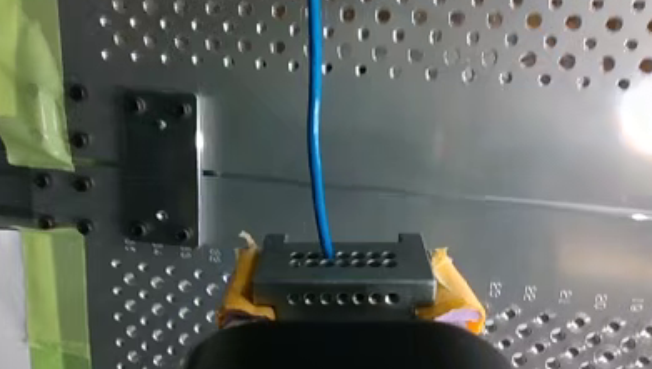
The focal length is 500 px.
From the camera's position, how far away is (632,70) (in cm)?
26.3

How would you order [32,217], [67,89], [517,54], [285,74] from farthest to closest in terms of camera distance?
[32,217]
[67,89]
[285,74]
[517,54]

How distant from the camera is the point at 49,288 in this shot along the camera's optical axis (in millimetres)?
362

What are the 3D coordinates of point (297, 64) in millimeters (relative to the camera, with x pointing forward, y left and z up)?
(298, 17, 71)

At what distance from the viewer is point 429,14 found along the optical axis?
0.276 metres

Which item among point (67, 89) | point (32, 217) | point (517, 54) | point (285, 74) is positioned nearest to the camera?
point (517, 54)

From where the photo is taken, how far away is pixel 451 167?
291 mm

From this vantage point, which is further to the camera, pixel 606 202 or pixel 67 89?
pixel 67 89

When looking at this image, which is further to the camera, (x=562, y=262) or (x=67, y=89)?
(x=67, y=89)

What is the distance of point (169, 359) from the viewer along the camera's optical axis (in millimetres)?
355

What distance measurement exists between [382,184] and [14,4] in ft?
0.843

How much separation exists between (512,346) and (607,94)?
0.514 feet

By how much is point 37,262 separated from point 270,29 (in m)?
0.234

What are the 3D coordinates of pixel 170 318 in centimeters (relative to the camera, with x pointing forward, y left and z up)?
(34.8, 10.7, -9.2)

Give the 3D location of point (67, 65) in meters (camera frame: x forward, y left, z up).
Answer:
(0.323, 0.163, 0.075)

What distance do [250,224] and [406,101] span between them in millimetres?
124

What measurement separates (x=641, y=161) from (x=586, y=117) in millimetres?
38

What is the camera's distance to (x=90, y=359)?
368mm

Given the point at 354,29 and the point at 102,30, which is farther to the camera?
the point at 102,30

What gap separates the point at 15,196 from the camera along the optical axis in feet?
1.163

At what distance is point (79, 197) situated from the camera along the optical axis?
342 mm

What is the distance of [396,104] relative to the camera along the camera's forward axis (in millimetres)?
290

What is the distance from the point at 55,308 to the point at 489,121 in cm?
32.3
